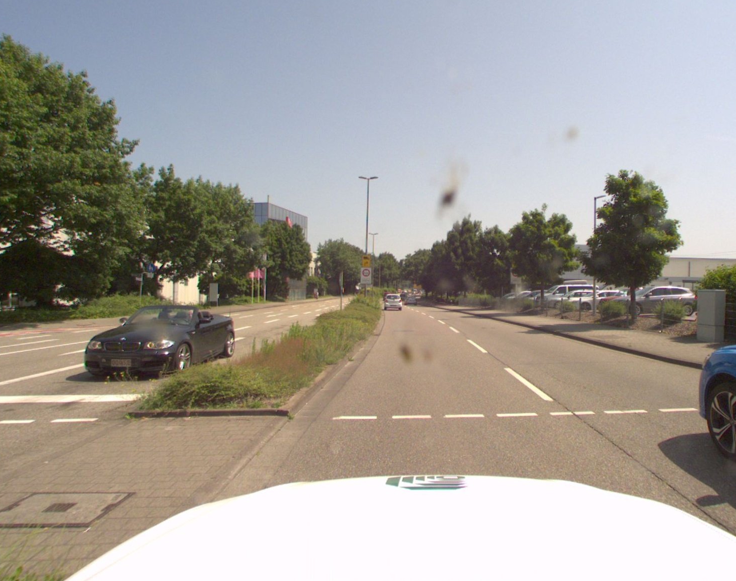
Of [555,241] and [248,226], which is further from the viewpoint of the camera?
[248,226]

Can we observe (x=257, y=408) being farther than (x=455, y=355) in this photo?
No

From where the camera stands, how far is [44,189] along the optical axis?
26022 mm

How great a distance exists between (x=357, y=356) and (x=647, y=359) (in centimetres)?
682

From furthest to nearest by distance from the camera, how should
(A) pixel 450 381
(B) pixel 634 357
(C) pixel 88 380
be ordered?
(B) pixel 634 357, (C) pixel 88 380, (A) pixel 450 381

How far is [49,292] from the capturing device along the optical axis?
3651 centimetres

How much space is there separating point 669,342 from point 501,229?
33.1 meters

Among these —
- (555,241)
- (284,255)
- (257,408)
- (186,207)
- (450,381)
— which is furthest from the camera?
(284,255)

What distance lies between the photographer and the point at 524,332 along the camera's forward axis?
1854 cm

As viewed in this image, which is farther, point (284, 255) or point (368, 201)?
point (284, 255)

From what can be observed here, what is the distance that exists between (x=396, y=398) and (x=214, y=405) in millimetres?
2482

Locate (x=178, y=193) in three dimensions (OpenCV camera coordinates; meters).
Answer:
(-14.99, -7.75, 41.13)

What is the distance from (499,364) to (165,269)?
138ft

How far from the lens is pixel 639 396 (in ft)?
21.9

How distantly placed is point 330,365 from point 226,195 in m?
45.7

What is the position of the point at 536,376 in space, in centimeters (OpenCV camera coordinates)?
(317, 157, 873)

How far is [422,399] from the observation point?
7076 mm

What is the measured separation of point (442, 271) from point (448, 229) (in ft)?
19.4

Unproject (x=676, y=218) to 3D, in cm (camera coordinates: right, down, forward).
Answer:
(1310, -300, 1925)

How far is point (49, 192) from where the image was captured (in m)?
26.0

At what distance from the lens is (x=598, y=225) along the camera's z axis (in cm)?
1929

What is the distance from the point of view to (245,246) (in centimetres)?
5478

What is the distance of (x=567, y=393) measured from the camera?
7106 mm
